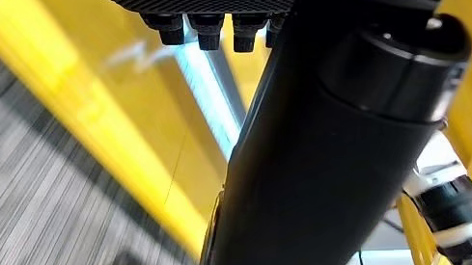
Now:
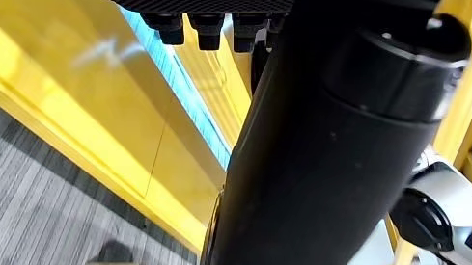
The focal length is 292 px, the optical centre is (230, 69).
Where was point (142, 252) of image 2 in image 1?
[155, 264]
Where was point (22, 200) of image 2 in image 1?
[44, 197]
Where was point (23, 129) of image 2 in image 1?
[53, 120]
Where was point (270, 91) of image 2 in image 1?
on the gripper
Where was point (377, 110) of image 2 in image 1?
on the gripper
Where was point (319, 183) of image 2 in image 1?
on the gripper
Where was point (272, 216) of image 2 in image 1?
on the gripper
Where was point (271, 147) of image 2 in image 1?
on the gripper
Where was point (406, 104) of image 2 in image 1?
on the gripper
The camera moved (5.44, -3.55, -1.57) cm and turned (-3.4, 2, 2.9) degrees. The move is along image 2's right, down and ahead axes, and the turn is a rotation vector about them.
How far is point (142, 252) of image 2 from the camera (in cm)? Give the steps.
In image 1: (155, 264)
Lens distortion: small
Without the rotation = (155, 264) rotated by (3.4, -2, -2.9) degrees = (156, 245)
Shift in x = 156 − 142 = 14 px
Pixels from centre = 156 − 230 = -74 px
Depth = (focal length × move right − pixels from centre × move ahead) / shift = (292 × 5.44 − (-74) × (-1.57)) / 14 = (1588.48 − 116.18) / 14 = 1472.3 / 14 = 105.2 cm
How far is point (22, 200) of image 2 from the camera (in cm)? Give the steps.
In image 1: (44, 197)
Lens distortion: small
Without the rotation = (44, 197) rotated by (3.4, -2, -2.9) degrees = (41, 189)
Shift in x = 41 − 22 = 19 px
Pixels from centre = 41 − 230 = -189 px
Depth = (focal length × move right − pixels from centre × move ahead) / shift = (292 × 5.44 − (-189) × (-1.57)) / 19 = (1588.48 − 296.73) / 19 = 1291.75 / 19 = 68.0 cm
